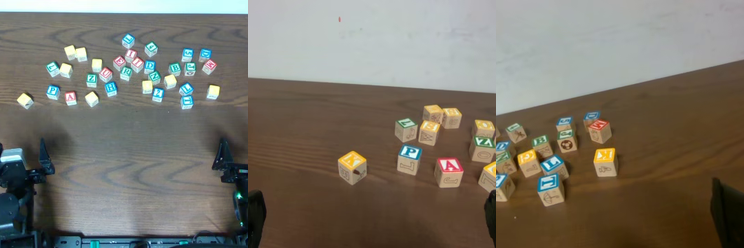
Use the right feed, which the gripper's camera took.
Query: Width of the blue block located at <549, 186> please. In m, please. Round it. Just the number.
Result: 0.03
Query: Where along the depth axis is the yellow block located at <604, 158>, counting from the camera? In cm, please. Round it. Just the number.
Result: 33
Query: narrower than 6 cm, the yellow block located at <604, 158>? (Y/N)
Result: Y.
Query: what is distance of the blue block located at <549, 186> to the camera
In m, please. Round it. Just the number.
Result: 0.31
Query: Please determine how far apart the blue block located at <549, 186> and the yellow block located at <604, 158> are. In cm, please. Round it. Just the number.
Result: 9
